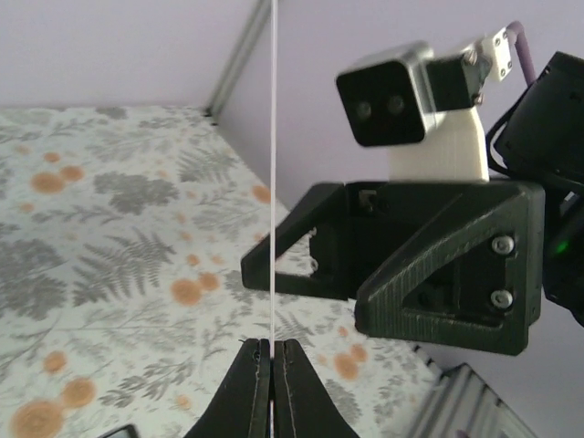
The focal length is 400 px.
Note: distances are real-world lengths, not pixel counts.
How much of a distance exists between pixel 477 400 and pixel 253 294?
1.382ft

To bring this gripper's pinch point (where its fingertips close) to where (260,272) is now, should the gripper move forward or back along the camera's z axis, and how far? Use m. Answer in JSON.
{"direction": "forward", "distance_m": 0.081}

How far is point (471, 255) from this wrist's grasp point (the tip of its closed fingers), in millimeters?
97

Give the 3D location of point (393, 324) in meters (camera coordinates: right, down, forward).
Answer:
(0.033, 0.034, 0.130)

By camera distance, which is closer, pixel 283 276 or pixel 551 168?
pixel 283 276

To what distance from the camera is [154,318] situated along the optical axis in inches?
18.20

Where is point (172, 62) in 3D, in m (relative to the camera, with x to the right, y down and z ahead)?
(-0.226, -0.294, 0.725)

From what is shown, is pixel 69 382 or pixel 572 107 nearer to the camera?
pixel 572 107

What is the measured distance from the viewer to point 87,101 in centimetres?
65.7

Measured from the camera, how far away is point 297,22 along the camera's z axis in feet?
2.433

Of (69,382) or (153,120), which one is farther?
(153,120)

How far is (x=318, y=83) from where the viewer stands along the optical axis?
2.460ft

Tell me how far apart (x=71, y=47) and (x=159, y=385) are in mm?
499

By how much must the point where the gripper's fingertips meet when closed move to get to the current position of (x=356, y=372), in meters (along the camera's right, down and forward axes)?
(0.096, 0.186, 0.477)

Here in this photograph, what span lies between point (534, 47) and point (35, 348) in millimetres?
709

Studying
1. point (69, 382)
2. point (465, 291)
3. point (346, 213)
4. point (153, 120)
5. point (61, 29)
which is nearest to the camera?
point (465, 291)

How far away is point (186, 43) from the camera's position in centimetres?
71.5

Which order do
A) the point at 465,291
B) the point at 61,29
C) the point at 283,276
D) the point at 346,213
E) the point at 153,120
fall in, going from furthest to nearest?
1. the point at 153,120
2. the point at 61,29
3. the point at 346,213
4. the point at 283,276
5. the point at 465,291

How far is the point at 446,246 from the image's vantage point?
0.138 metres

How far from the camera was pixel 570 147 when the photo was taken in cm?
20.9

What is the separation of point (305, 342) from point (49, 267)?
343mm

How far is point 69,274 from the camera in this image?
17.37 inches

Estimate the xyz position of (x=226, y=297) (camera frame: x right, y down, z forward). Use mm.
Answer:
(-91, 109, 540)

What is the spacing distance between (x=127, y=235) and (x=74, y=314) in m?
0.136

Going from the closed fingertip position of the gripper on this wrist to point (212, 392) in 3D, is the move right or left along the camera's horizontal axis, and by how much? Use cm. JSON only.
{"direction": "left", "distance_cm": 8.6}

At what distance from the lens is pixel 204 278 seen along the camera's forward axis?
1.779ft

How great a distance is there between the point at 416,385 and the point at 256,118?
0.592 meters
